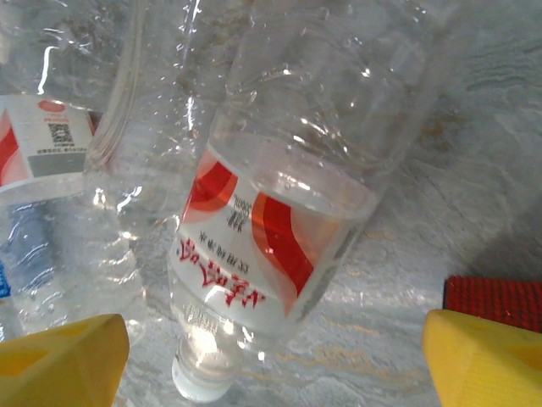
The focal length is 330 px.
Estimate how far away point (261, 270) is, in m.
0.102
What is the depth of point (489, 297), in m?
0.105
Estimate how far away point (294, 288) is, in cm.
10.5
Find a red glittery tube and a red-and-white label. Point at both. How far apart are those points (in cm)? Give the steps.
Red glittery tube: pixel (495, 302), depth: about 10.3 cm
Red-and-white label: pixel (271, 220), depth: about 9.7 cm
Gap across the image: about 7.5 cm
Depth gap = 10.3 - 9.7 = 0.6 cm
Total distance = sqrt(gap across the image^2 + depth gap^2) = sqrt(7.5^2 + 0.6^2) = 7.5 cm
